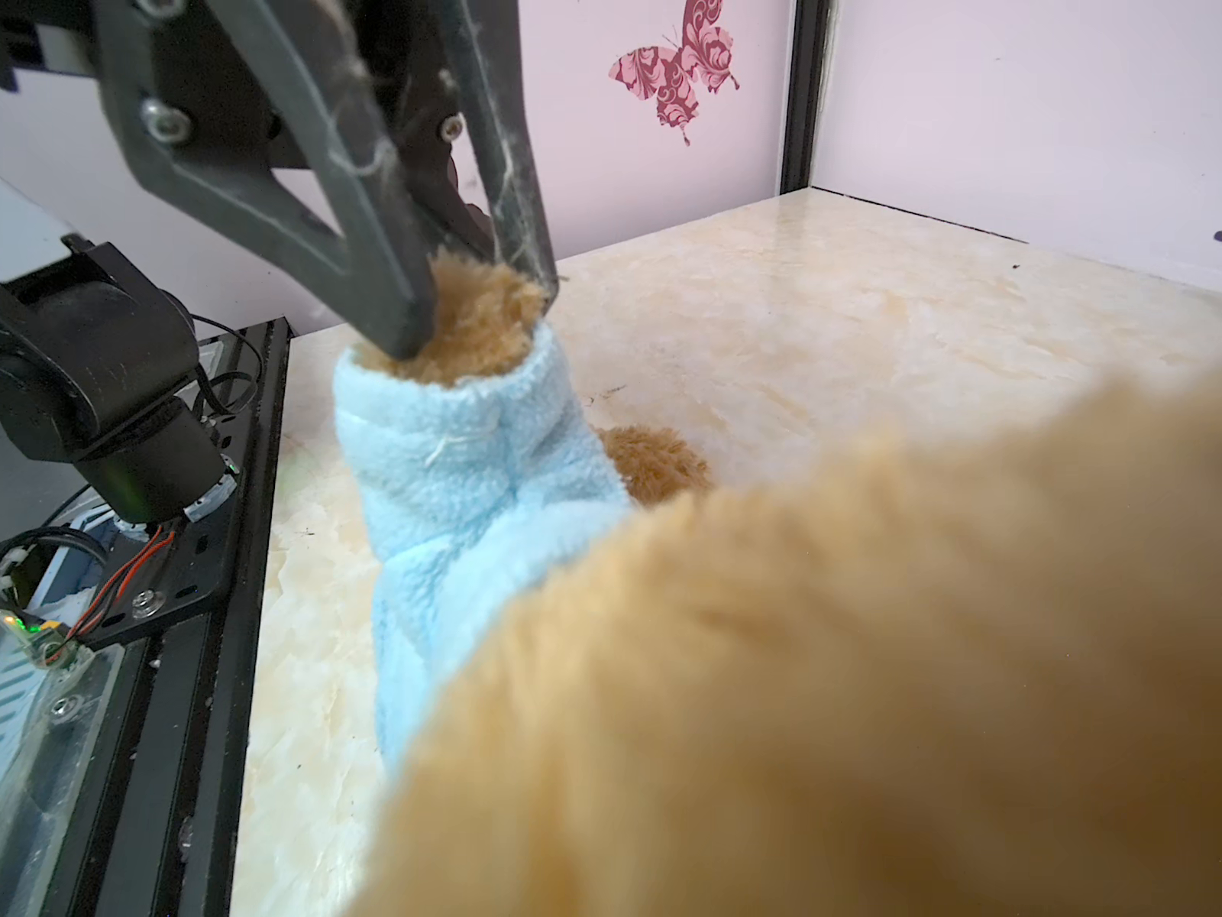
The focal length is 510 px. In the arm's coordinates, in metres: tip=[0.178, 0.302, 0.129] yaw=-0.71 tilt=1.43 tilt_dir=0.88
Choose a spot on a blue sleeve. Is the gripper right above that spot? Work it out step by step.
Blue sleeve: pixel (484, 469)
Spot straight below the gripper: below the picture
Gap right in the picture ≈ -0.017 m
Gap up in the picture ≈ 0.033 m
Picture right, in the arm's axes = (cos(yaw), sin(yaw)) = (cos(-0.71), sin(-0.71)) = (0.758, -0.652)
Picture up, in the arm's axes = (-sin(yaw), cos(yaw)) = (0.652, 0.758)
Move = gap right * picture right + gap up * picture up = -0.017 * (0.758, -0.652) + 0.033 * (0.652, 0.758) = (0.009, 0.036) m
New position = tip + move = (0.178, 0.302) + (0.009, 0.036) = (0.187, 0.338) m
Length of the move = sqrt(0.009^2 + 0.036^2) = 0.037 m
Lined up (within 0.02 m)? 0.037 >= 0.02, so no
